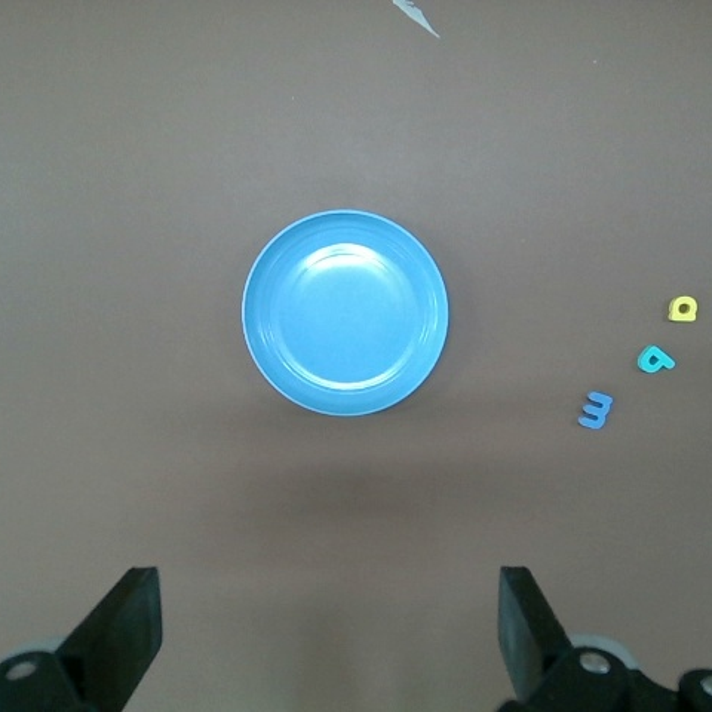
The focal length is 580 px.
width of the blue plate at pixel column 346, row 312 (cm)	20
